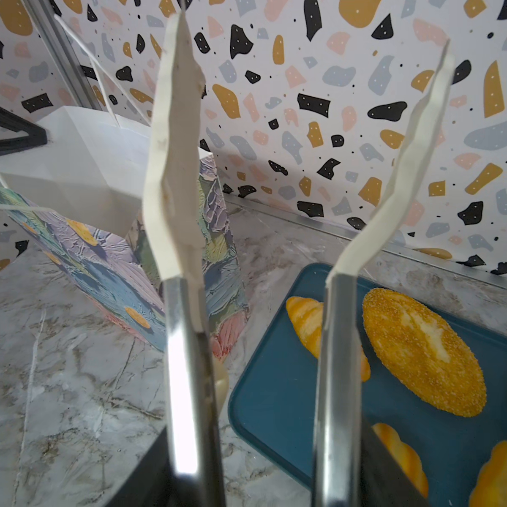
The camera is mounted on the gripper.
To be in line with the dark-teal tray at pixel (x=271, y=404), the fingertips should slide 0.9 cm right.
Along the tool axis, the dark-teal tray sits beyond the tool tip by 17.8 cm.
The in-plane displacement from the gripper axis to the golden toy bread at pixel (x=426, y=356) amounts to 18.7 cm right and 16.1 cm down.
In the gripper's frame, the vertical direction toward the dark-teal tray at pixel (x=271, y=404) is down.
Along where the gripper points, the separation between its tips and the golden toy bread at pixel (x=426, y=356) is 17.8 cm.
